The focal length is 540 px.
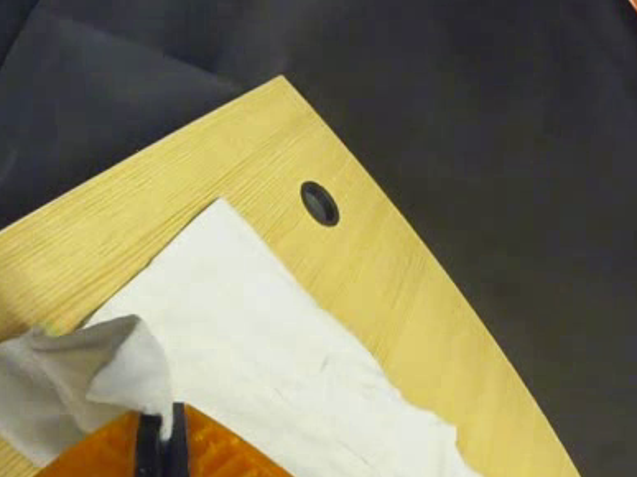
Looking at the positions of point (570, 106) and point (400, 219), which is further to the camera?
point (400, 219)

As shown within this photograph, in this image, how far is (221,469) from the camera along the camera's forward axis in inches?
4.38

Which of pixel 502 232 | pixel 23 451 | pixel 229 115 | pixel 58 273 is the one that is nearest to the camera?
pixel 23 451

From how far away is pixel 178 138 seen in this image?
41.3 centimetres

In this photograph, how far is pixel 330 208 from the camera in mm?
544

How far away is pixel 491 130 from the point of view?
1.795 ft

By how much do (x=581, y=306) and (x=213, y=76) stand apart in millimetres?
565

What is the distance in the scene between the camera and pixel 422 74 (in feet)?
1.769

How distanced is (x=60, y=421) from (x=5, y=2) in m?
0.418

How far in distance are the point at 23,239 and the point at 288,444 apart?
0.802 ft

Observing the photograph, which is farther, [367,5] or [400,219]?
[400,219]

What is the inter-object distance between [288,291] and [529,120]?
0.326 m

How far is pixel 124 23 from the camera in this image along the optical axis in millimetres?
481

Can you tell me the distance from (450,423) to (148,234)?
0.411 metres

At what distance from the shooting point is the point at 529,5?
1.449 ft

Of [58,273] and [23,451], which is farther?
[58,273]

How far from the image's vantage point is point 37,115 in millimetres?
526

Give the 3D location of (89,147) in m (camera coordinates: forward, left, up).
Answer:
(0.599, 0.281, 0.130)

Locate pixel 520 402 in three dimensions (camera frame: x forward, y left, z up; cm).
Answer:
(70.8, -31.4, -26.9)

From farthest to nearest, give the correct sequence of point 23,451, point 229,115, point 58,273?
point 229,115 > point 58,273 > point 23,451

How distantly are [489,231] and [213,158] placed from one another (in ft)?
1.180

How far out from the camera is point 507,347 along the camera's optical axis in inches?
27.79

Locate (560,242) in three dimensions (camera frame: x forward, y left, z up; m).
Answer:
(0.585, -0.294, -0.010)
